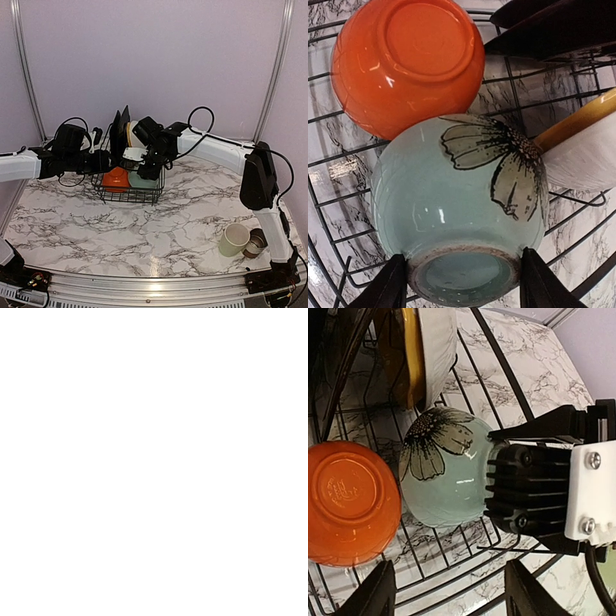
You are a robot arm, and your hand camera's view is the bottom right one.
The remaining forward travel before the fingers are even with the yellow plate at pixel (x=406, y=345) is 12 cm.
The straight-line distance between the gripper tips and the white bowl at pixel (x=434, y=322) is 16 cm.
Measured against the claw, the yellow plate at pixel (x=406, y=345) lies left.
